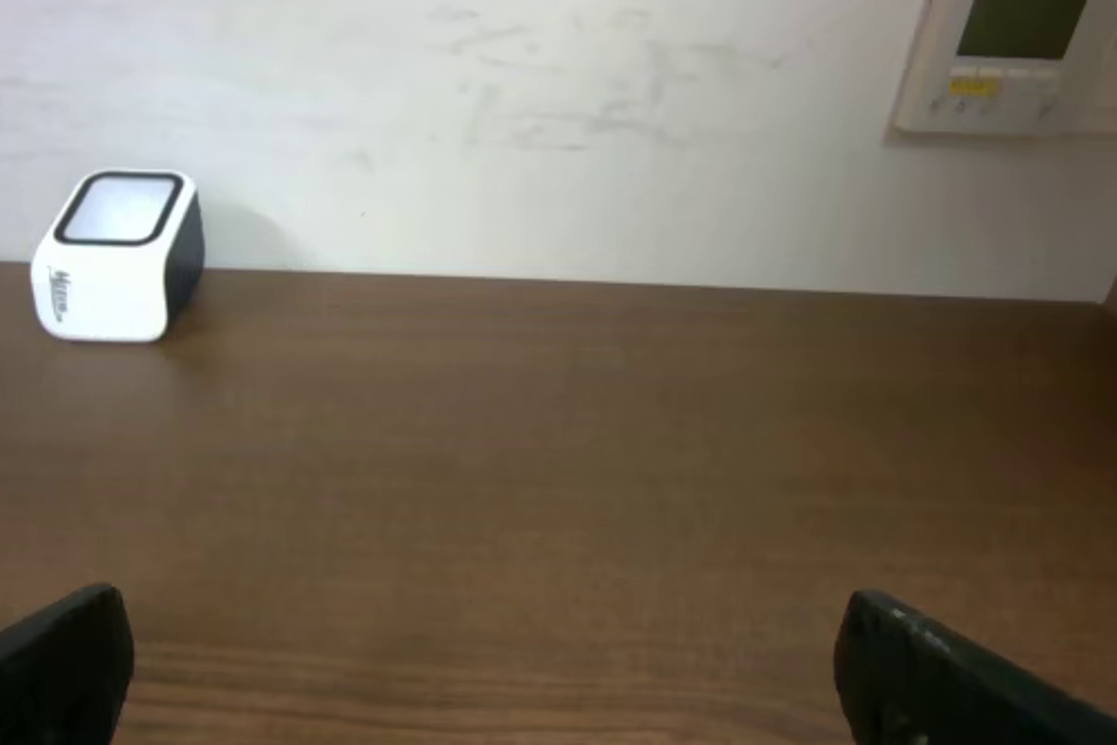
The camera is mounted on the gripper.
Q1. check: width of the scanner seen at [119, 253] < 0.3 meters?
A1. Yes

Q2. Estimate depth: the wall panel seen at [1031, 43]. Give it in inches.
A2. Approx. 21.4 inches

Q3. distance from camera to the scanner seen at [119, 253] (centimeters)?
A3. Approx. 48.7 centimeters

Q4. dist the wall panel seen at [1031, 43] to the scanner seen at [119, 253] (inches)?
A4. Approx. 27.0 inches

